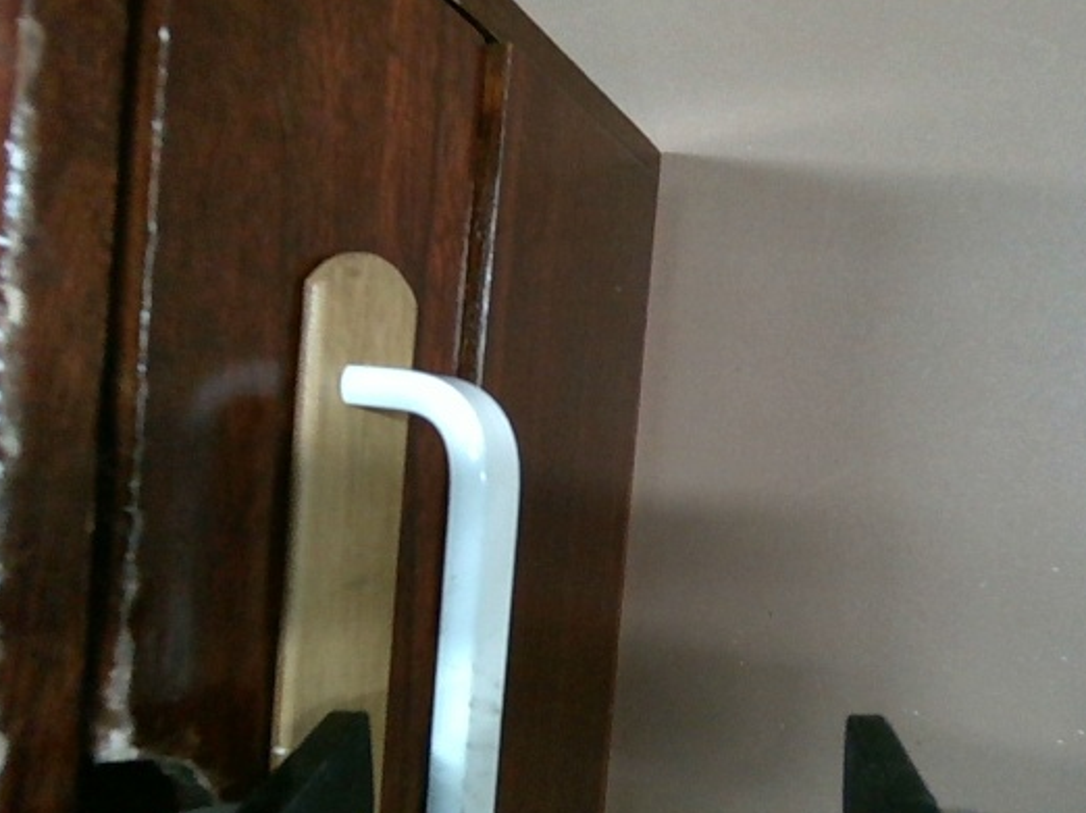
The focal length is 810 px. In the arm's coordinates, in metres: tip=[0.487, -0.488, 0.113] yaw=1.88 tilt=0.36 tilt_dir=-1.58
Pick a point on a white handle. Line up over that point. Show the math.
White handle: at (473, 427)
Going straight down, the gripper lands at: (750, 635)
Gap right in the image ≈ -0.008 m
Gap up in the image ≈ 0.066 m
Image right, in the arm's axes = (cos(yaw), sin(yaw)) = (cos(1.88), sin(1.88)) = (-0.304, 0.953)
Image up, in the arm's axes = (-sin(yaw), cos(yaw)) = (-0.953, -0.304)
Move = gap right × image right + gap up × image up = -0.008 × (-0.304, 0.953) + 0.066 × (-0.953, -0.304) = (-0.060, -0.028) m
Target = tip + move = (0.487, -0.488) + (-0.060, -0.028) = (0.427, -0.516) m
Length of the move = √((-0.060)² + (-0.028)²) = 0.066 m
Lined up before the move (within 0.02 m)? 0.066 ≥ 0.02, so no
